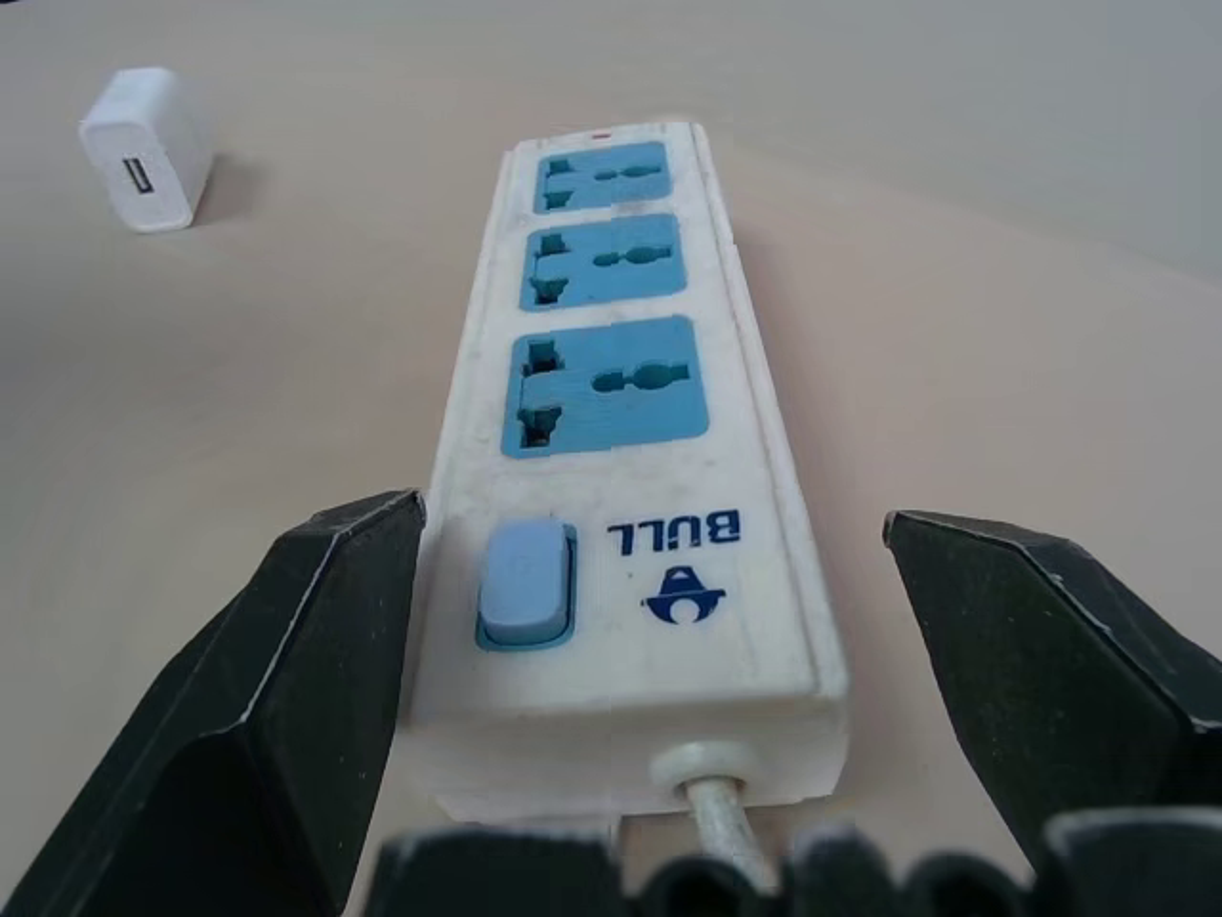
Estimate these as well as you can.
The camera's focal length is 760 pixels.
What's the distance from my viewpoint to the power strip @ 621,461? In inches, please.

4.5

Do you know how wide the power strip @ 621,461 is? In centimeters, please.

5.7

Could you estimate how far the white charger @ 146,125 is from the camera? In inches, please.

8.8

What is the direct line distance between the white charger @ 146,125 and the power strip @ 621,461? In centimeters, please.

20.3

